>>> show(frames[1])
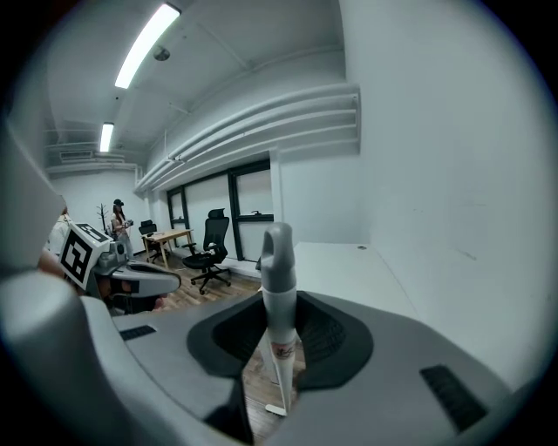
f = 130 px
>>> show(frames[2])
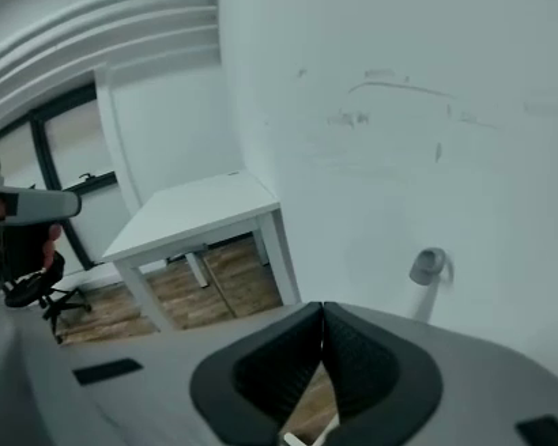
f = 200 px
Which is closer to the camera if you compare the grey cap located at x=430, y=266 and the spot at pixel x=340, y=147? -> The grey cap located at x=430, y=266
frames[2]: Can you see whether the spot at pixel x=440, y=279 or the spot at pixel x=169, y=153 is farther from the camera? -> The spot at pixel x=169, y=153
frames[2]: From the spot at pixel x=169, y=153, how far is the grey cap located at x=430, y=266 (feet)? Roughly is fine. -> 6 feet
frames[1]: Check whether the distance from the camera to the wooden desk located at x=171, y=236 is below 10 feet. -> Yes
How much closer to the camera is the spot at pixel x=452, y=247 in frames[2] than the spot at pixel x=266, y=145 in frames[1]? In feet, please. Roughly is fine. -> 5 feet
